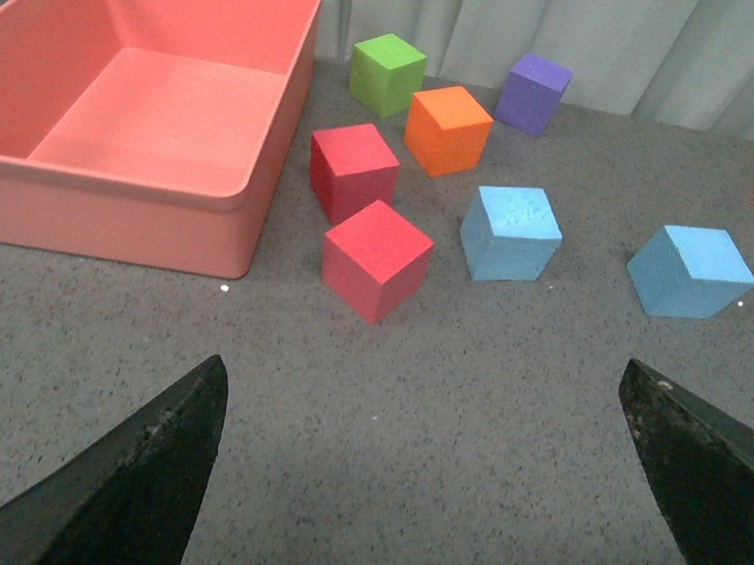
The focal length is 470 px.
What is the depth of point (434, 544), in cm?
28.3
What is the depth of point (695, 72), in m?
0.582
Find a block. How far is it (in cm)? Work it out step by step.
Position in the image: (375, 253)
Opposite edges: (340, 296), (407, 221)
Size in pixels = √((407 - 340)² + (296 - 221)²) = 101 px
Actual size ≈ 7.8 cm
Depth = focal length · actual size / size in pixels = 470 · 7.8 / 101 = 36.3 cm
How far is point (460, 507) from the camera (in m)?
0.298
